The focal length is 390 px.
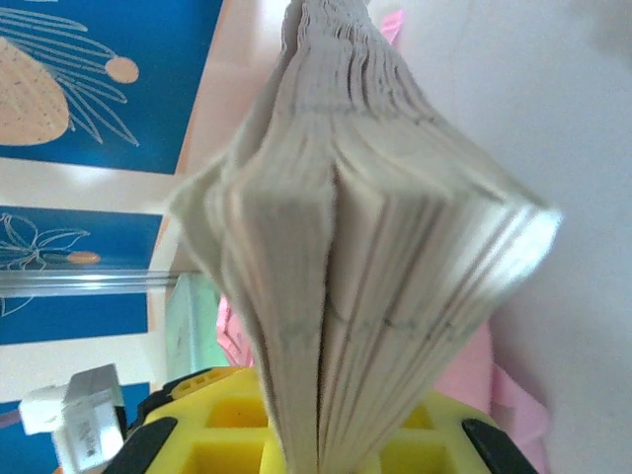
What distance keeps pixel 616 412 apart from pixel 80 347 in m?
0.903

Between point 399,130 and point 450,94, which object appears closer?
point 399,130

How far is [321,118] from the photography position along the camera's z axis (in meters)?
0.061

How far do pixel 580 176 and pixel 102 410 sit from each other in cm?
28.7

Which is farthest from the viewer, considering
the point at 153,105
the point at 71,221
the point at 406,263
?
the point at 71,221

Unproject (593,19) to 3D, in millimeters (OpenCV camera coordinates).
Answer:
(151, -117, 207)

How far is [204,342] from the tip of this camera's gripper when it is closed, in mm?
614

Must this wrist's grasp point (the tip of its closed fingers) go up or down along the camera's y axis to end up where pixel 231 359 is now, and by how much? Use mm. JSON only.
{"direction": "down", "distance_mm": 135}

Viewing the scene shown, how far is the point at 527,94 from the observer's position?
0.238m

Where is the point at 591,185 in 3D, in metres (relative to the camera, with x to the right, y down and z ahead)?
(0.148, -0.028, 0.206)

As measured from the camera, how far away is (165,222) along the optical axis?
2.473ft

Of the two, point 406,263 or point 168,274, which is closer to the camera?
point 406,263

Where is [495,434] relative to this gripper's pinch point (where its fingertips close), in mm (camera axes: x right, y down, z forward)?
(27, -3, -34)

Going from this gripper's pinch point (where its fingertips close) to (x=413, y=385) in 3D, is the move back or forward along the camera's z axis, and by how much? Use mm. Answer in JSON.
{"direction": "back", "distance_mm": 40}

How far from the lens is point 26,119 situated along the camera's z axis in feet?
1.570

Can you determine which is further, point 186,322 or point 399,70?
point 186,322

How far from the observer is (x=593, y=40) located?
207 millimetres

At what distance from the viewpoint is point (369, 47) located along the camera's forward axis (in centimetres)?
7.8

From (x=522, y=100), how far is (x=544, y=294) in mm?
121

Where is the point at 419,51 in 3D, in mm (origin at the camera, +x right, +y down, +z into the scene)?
(88, -156, 324)

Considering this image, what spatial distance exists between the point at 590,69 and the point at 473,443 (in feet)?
0.757

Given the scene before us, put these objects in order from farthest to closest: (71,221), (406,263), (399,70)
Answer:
(71,221) → (399,70) → (406,263)

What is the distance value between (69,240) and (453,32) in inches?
29.37

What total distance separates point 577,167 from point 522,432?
158mm

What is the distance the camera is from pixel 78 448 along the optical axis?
0.201 metres

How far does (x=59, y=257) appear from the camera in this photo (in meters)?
0.781

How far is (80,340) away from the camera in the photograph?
81.6 centimetres
